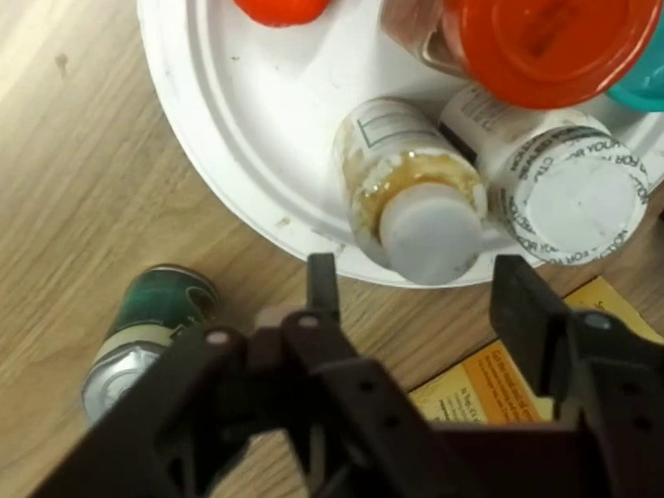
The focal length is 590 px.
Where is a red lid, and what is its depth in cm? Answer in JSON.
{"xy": [549, 8], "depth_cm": 12.4}
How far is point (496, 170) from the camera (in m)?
0.181
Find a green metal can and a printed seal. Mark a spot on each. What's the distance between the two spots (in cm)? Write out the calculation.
Green metal can: pixel (152, 328), depth ≈ 22.1 cm
Printed seal: pixel (546, 166), depth ≈ 16.5 cm
Gap across the image ≈ 13.6 cm
Depth gap = 22.1 - 16.5 = 5.6 cm
Distance = √(gap across the image² + depth gap²) = √(13.6² + 5.6²) = 14.7 cm
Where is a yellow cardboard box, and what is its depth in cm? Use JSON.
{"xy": [484, 393], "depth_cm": 26.6}
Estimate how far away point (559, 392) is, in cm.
12.8
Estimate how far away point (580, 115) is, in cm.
17.8
